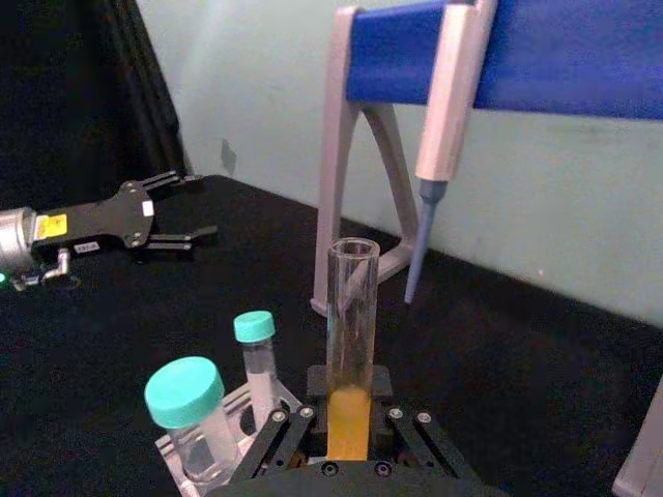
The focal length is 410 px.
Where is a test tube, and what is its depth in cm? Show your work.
Pixel: (348, 375)
Endpoints: (327, 348), (372, 350)
Span in pixels = √((372 - 327)² + (350 - 348)²) = 45 px
Real span ≈ 1.5 cm
Depth = focal length · real span / span in pixels = 410 · 1.5 / 45 = 13.7 cm
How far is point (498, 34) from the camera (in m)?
0.241
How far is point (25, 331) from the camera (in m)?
0.451
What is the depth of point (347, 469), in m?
0.100
